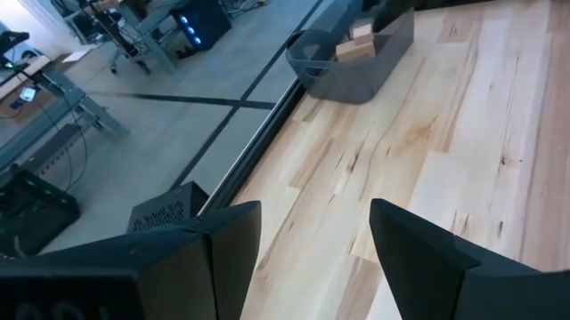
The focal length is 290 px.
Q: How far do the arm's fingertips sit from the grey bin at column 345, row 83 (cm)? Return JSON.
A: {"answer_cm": 34.4}
